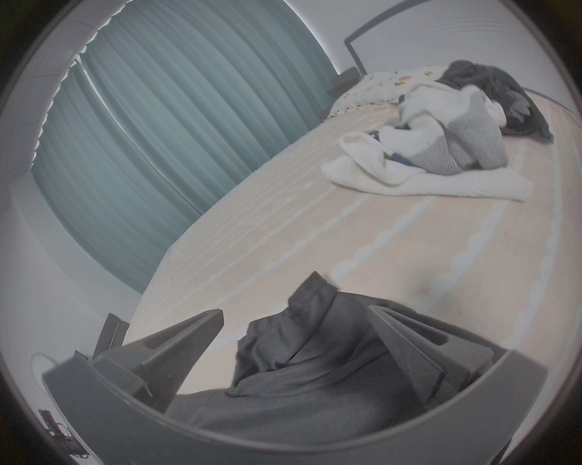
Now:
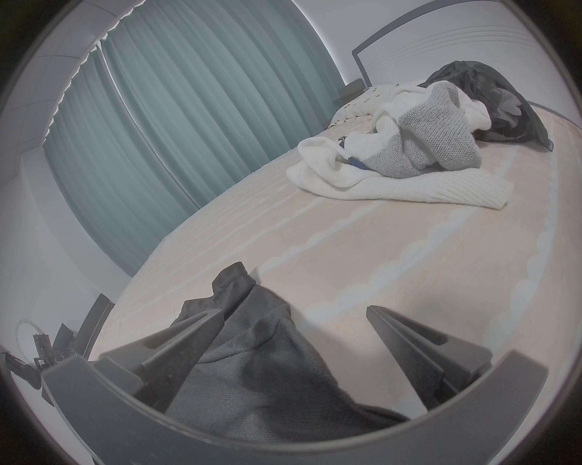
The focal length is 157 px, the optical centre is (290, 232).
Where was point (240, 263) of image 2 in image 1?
[316, 273]
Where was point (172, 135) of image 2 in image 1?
[165, 142]
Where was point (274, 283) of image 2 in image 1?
[359, 287]
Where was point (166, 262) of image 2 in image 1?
[184, 274]
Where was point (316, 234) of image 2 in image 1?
[382, 233]
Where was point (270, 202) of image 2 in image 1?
[302, 201]
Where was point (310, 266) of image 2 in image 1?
[392, 265]
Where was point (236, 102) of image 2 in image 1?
[229, 100]
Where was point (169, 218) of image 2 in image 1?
[171, 227]
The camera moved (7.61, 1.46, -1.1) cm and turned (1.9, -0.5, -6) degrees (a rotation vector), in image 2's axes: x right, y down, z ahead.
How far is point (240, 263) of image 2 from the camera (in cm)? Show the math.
Match in image 1: (316, 273)
Lens distortion: small
With the camera's turn undone = (316, 273) rotated by (-1.9, 0.5, 6) degrees = (313, 281)
Shift in x = 313 - 240 = 73 px
Pixels from centre = 313 - 290 = 23 px
Depth = (focal length × move right - pixels from centre × move ahead) / shift = (157 × 7.61 - 23 × (-1.1)) / 73 = (1194.77 - (-25.3)) / 73 = 1220.07 / 73 = 16.7 cm
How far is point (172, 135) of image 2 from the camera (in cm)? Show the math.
Match in image 1: (165, 142)
Lens distortion: too large to triangulate
Depth by eye ≈ 99.1 cm
